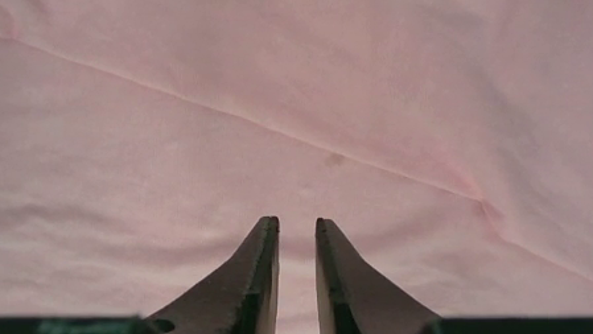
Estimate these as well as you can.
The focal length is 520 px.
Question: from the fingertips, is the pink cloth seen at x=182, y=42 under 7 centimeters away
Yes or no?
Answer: No.

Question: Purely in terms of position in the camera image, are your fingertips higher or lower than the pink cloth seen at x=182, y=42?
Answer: Lower.

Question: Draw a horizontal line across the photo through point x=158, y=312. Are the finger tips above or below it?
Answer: Above.

